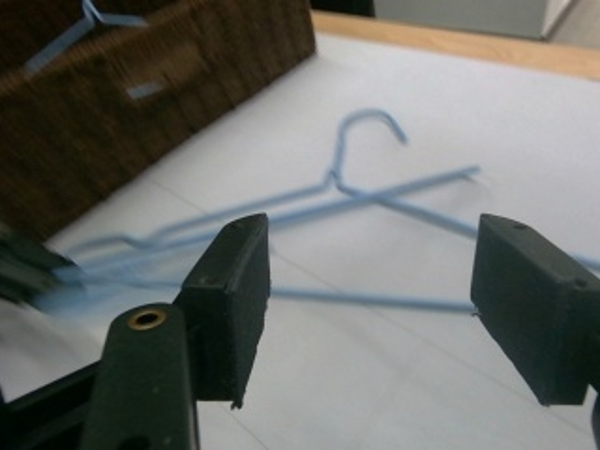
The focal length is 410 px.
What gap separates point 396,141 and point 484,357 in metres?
0.19

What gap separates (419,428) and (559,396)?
13.3 centimetres

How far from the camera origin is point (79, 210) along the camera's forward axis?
1.151ft

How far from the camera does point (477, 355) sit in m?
0.20

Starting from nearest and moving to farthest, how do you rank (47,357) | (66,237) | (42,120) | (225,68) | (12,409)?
(12,409) → (47,357) → (42,120) → (66,237) → (225,68)

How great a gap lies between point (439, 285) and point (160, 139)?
0.910 ft

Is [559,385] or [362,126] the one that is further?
[362,126]

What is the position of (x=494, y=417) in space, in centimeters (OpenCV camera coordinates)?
(9.1, 9.1, 18.3)

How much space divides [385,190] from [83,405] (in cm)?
25.9

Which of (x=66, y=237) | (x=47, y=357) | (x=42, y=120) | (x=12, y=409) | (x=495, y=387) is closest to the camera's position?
(x=12, y=409)

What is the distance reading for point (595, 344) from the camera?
0.07 meters

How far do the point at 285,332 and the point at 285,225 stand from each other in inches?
3.36

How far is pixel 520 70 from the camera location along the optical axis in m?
0.37

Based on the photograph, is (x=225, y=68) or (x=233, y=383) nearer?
(x=233, y=383)

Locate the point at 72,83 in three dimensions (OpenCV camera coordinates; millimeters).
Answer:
(-165, -103, 310)

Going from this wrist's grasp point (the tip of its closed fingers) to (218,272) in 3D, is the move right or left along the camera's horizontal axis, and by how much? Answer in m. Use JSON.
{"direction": "left", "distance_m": 0.033}

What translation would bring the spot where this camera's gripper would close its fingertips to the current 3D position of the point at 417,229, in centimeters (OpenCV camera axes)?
(6.1, -0.5, 15.8)

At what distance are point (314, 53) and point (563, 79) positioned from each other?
0.26 meters

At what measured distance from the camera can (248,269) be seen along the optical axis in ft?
0.27

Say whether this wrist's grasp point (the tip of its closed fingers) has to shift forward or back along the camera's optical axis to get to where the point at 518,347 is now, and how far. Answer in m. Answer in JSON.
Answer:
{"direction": "back", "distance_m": 0.029}

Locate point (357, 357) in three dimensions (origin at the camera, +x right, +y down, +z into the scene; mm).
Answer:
(31, 72, 220)

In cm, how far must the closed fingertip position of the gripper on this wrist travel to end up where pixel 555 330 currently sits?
5.1

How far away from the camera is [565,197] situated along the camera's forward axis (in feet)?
0.85

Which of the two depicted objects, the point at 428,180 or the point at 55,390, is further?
the point at 428,180

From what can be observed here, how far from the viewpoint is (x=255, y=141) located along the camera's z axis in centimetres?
37.9

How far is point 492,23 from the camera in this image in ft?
4.79

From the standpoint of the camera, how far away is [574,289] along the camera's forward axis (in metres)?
0.07
